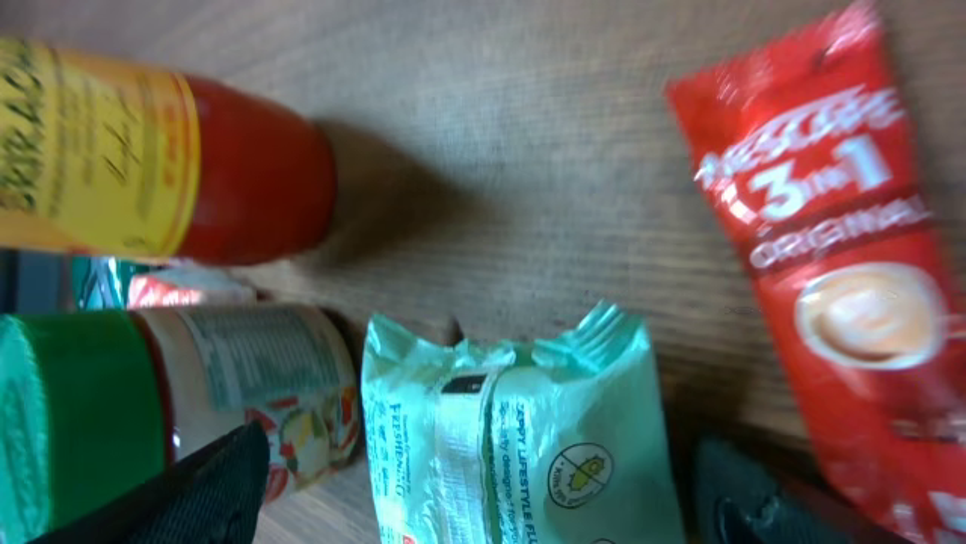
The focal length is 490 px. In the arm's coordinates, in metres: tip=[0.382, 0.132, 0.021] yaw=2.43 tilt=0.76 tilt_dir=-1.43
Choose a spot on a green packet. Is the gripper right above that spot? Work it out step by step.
Green packet: at (518, 443)
Spot straight below the gripper: (477, 450)
Error right in the image ≈ 0.012 m
Error up in the image ≈ 0.005 m
Image right, in the arm's axes = (cos(yaw), sin(yaw)) = (cos(2.43), sin(2.43)) = (-0.757, 0.653)
Image up, in the arm's axes = (-sin(yaw), cos(yaw)) = (-0.653, -0.757)
Move = error right × image right + error up × image up = 0.012 × (-0.757, 0.653) + 0.005 × (-0.653, -0.757) = (-0.012, 0.004) m
Goal = tip + move = (0.382, 0.132) + (-0.012, 0.004) = (0.370, 0.136) m
Length of the move = √((-0.012)² + 0.004²) = 0.013 m
Lined up (within 0.02 m)? 0.013 < 0.02, so yes
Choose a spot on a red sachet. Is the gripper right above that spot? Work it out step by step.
Red sachet: at (793, 118)
Spot straight below the gripper: (477, 450)
Error right in the image ≈ 0.052 m
Error up in the image ≈ 0.061 m
Image right, in the arm's axes = (cos(yaw), sin(yaw)) = (cos(2.43), sin(2.43)) = (-0.757, 0.653)
Image up, in the arm's axes = (-sin(yaw), cos(yaw)) = (-0.653, -0.757)
Move = error right × image right + error up × image up = 0.052 × (-0.757, 0.653) + 0.061 × (-0.653, -0.757) = (-0.079, -0.012) m
Goal = tip + move = (0.382, 0.132) + (-0.079, -0.012) = (0.303, 0.120) m
Length of the move = √((-0.079)² + (-0.012)²) = 0.080 m
Lined up (within 0.02 m)? 0.080 ≥ 0.02, so no
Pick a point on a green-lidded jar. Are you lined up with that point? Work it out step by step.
Green-lidded jar: at (82, 414)
Spot straight below the gripper: (477, 450)
Error right in the image ≈ -0.074 m
Error up in the image ≈ 0.005 m
Image right, in the arm's axes = (cos(yaw), sin(yaw)) = (cos(2.43), sin(2.43)) = (-0.757, 0.653)
Image up, in the arm's axes = (-sin(yaw), cos(yaw)) = (-0.653, -0.757)
Move = error right × image right + error up × image up = -0.074 × (-0.757, 0.653) + 0.005 × (-0.653, -0.757) = (0.053, -0.052) m
Goal = tip + move = (0.382, 0.132) + (0.053, -0.052) = (0.435, 0.080) m
Length of the move = √(0.053² + (-0.052)²) = 0.074 m
Lined up (within 0.02 m)? 0.074 ≥ 0.02, so no
